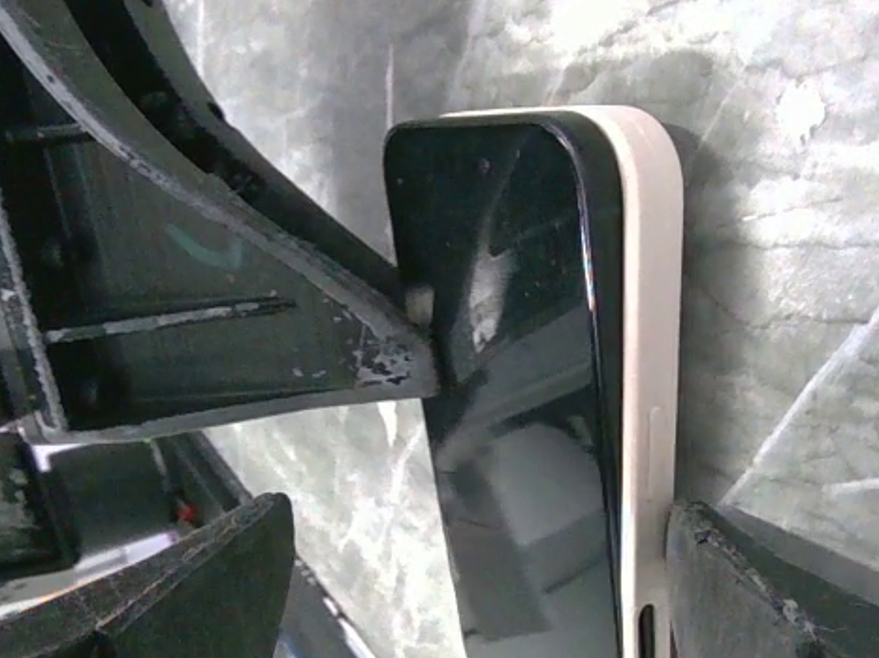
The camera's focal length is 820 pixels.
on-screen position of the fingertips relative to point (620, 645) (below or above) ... Above
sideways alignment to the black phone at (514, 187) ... Right: 0.6 cm
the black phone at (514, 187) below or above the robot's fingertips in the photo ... Above
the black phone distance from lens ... 13.7 cm
